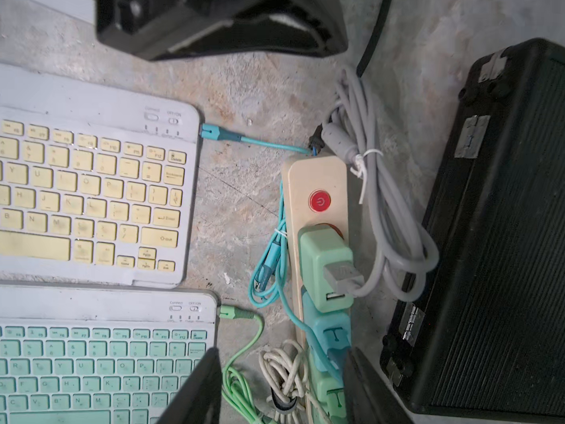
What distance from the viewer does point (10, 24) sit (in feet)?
0.61

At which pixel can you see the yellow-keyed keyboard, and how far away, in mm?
[32,182], 205 mm

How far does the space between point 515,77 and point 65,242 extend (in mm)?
372

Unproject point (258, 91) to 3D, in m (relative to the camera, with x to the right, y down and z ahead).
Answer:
(-0.021, -0.095, 0.225)

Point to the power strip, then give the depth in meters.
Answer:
(318, 182), 0.209 meters

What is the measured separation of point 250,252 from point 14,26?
237mm

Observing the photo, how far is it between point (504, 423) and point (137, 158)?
52.3cm

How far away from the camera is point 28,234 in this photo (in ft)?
0.69

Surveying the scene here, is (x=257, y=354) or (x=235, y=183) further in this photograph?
(x=257, y=354)

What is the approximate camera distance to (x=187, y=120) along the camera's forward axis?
0.711 feet

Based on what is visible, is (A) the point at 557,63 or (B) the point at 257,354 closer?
(A) the point at 557,63

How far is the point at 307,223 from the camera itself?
21.2 centimetres

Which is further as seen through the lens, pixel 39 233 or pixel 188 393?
pixel 39 233

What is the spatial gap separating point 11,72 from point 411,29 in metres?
0.32

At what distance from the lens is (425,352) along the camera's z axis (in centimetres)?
23.2

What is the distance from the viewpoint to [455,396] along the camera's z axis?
0.24m

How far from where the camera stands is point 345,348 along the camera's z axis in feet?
0.58

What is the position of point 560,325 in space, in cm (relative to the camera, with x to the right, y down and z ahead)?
(25.1, 9.6, 24.9)

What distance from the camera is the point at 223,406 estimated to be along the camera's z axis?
27.7 centimetres

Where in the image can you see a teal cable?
(259, 142)
